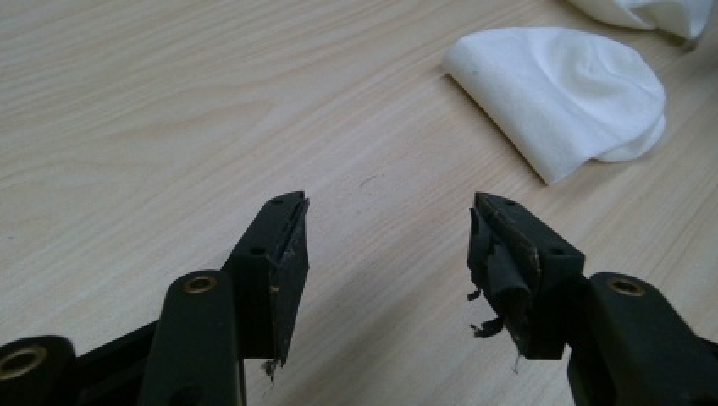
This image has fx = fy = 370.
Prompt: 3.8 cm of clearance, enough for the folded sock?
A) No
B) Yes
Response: A

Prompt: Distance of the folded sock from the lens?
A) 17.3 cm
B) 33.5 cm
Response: A

